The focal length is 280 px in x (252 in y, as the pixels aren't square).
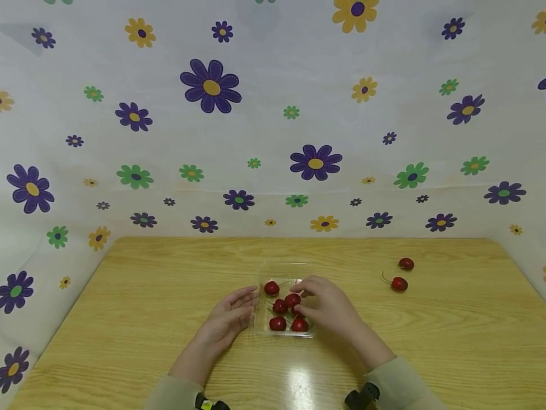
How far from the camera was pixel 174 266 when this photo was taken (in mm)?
686

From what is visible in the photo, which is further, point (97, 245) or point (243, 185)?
point (97, 245)

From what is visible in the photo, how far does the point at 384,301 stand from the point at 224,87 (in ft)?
1.799

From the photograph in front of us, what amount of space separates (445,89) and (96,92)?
57.7 centimetres

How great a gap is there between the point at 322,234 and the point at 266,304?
9.64 inches

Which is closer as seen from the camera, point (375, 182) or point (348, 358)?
point (348, 358)

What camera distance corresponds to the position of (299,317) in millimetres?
543

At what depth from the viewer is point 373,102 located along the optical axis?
45.0 centimetres

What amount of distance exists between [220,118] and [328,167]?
0.224 meters

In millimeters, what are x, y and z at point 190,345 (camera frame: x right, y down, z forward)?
(-136, 259, 467)

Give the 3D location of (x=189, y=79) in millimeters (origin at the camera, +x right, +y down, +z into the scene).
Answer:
(-132, -220, 446)

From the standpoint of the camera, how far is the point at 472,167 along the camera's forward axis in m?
0.570

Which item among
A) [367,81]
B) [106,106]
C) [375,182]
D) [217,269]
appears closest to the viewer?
[367,81]

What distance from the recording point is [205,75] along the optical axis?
0.433 m

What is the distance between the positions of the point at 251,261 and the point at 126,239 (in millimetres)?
350

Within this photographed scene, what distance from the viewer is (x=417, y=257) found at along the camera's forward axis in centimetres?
67.0

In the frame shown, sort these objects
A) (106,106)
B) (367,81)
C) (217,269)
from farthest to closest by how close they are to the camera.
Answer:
(217,269), (106,106), (367,81)

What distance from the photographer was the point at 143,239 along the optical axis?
76.0 cm

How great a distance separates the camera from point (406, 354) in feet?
1.655

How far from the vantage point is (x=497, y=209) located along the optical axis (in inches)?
24.77

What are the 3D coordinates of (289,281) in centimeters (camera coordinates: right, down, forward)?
(3.8, 19.2, 63.5)

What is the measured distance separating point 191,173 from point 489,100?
1.869 ft

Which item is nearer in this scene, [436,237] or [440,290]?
[440,290]
